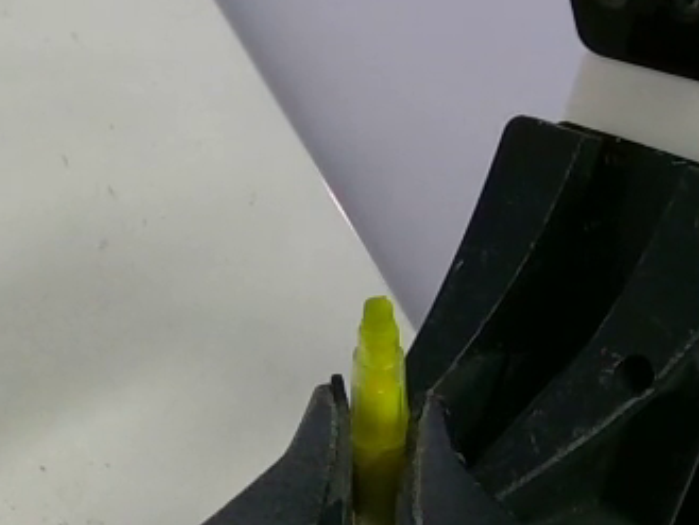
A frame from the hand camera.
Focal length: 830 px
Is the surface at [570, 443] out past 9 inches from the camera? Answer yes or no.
no
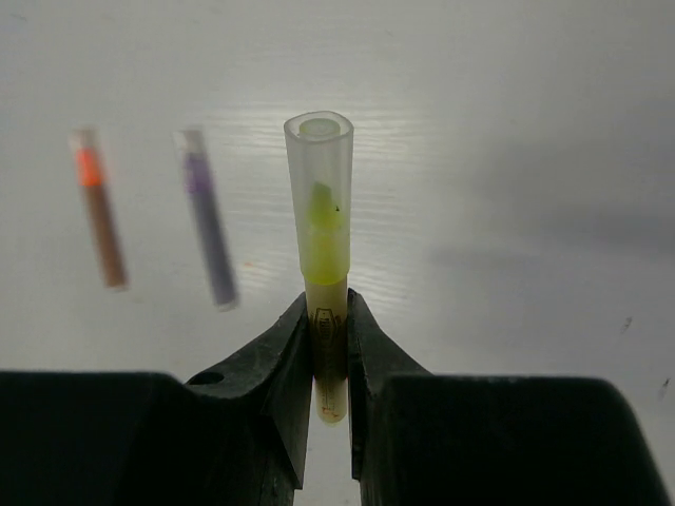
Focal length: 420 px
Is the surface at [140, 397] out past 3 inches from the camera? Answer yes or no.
no
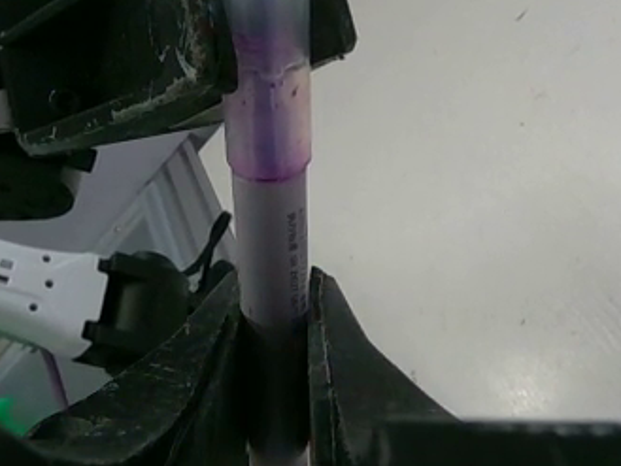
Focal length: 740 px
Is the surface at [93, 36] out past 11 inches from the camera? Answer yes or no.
no
